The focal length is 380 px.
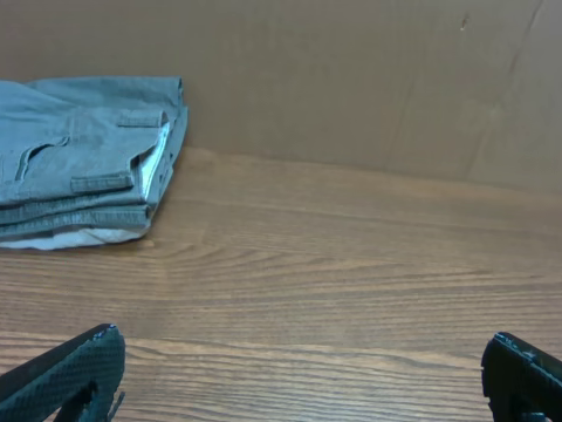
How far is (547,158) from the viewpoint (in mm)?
616

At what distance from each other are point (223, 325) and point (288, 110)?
1.180ft

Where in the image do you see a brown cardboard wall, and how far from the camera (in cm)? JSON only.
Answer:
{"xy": [423, 81], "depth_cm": 54.7}

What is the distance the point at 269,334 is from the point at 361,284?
114 mm

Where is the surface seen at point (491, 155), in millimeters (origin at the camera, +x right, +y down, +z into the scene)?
(352, -93, 612)

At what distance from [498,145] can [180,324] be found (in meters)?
0.56

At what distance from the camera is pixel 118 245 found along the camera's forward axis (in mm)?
377

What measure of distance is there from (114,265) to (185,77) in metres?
0.30

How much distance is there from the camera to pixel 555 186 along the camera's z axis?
2.119 ft

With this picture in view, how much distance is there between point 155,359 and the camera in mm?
275

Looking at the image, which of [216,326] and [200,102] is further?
[200,102]

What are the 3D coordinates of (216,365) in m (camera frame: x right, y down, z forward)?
(-0.046, 0.111, 0.277)

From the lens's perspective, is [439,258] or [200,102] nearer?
[439,258]

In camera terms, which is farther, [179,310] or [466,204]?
[466,204]

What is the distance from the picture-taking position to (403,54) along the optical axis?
52.6 centimetres

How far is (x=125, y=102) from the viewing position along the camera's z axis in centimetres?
51.1

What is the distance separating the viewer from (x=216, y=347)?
0.29 m

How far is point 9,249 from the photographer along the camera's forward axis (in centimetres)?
35.5
